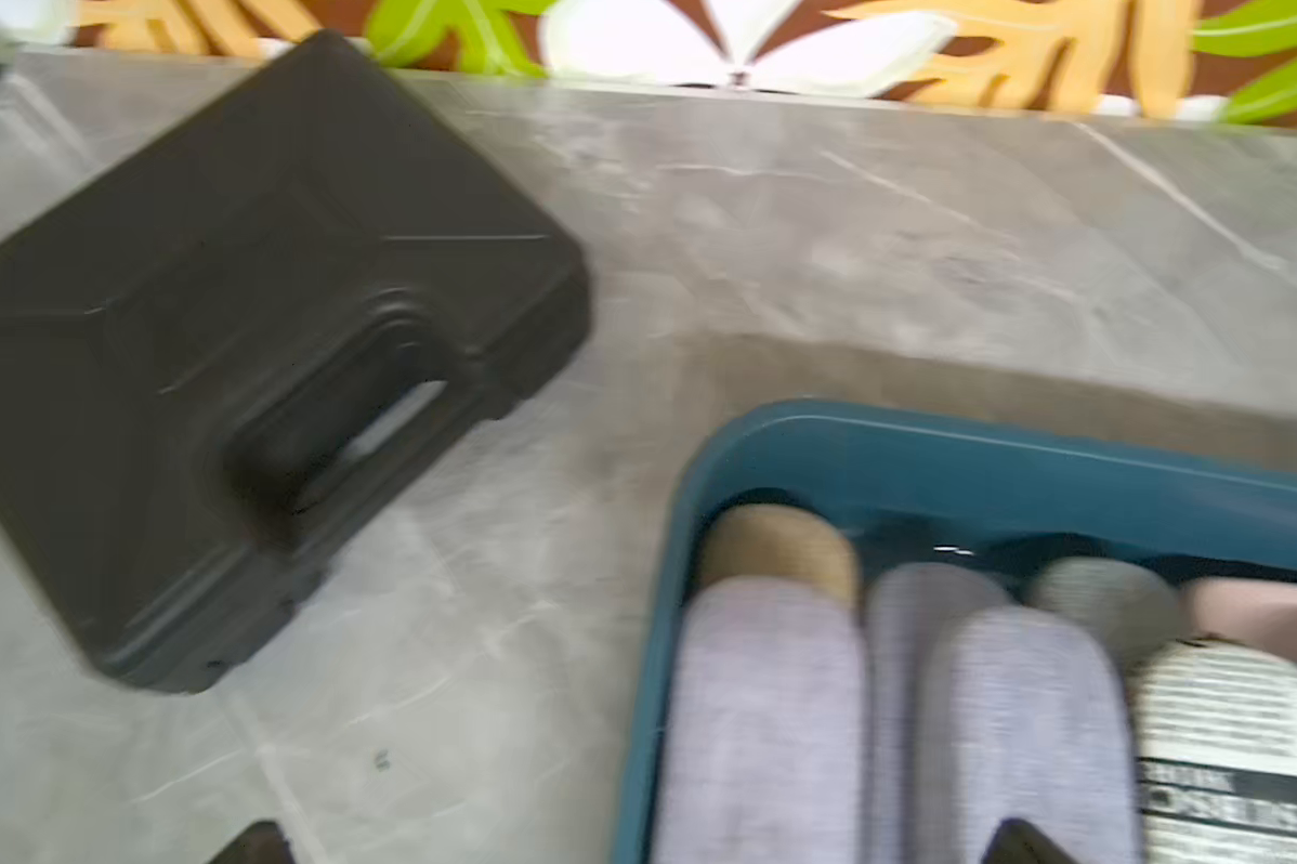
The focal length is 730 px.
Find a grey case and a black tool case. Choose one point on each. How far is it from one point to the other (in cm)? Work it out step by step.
Grey case: at (1106, 589), depth ~ 27.1 cm
Black tool case: at (228, 352), depth ~ 27.7 cm
Difference across the image ~ 34.1 cm
Depth difference = 27.7 - 27.1 = 0.6 cm
Straight-line distance = sqrt(difference across the image**2 + depth difference**2) = sqrt(34.1**2 + 0.6**2) = 34.1 cm
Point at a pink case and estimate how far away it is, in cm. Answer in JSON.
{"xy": [1274, 614], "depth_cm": 27.2}
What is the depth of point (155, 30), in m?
0.445
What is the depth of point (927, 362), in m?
0.350
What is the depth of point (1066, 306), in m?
0.361
